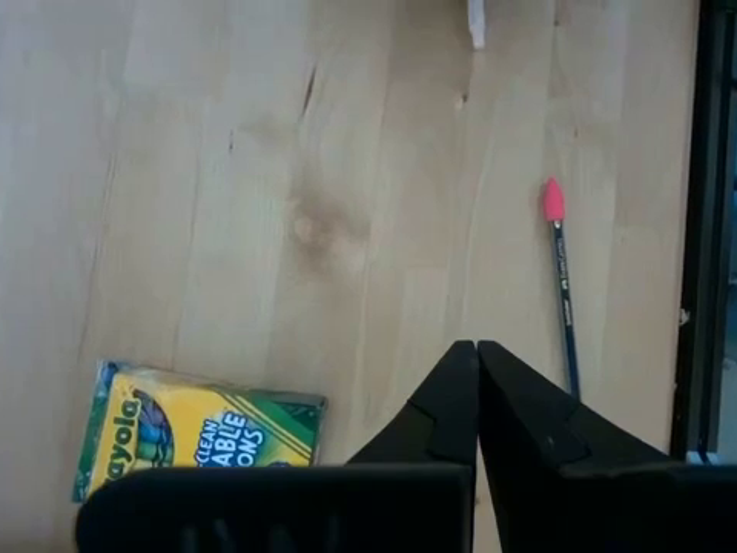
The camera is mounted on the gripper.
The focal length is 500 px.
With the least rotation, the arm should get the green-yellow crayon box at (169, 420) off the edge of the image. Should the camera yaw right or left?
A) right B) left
A
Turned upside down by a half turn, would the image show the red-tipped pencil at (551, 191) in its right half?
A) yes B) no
B
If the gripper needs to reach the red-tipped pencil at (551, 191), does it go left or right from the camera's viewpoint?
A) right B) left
A
